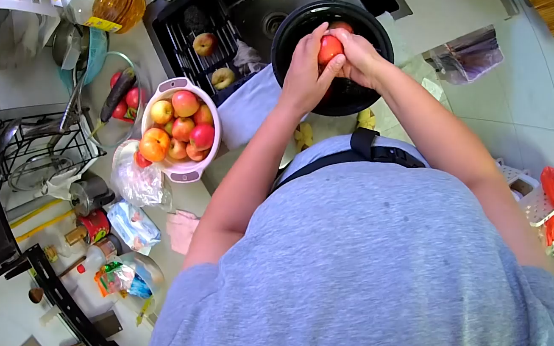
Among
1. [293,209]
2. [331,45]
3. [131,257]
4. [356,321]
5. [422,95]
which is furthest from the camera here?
[131,257]

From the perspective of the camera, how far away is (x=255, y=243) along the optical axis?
21.7 cm

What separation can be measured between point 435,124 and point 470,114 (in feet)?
3.748

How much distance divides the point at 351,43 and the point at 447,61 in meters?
0.505

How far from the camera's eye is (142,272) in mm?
750

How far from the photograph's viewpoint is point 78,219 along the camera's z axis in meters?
0.716

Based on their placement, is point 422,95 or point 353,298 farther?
point 422,95

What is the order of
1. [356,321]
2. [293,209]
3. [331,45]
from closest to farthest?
[356,321]
[293,209]
[331,45]

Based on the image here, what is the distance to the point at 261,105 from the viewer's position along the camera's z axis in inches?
24.74

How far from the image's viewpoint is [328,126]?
4.390ft

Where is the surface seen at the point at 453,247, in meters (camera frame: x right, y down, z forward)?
(0.135, 0.058, 0.160)

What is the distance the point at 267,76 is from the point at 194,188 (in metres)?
0.387

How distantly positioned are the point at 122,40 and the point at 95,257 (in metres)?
0.717

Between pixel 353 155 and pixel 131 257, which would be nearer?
pixel 353 155

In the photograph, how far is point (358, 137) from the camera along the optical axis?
347 mm

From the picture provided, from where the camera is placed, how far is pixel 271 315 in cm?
16.5

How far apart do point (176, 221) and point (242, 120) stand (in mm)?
375

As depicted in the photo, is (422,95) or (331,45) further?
(331,45)

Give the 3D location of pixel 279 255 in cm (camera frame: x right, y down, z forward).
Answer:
(0.2, 6.5, 19.9)

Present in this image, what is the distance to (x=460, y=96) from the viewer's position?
1072 millimetres

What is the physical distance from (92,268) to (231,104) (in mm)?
715

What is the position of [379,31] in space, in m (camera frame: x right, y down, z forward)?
(0.198, -0.277, 0.426)

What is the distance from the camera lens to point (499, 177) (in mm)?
246
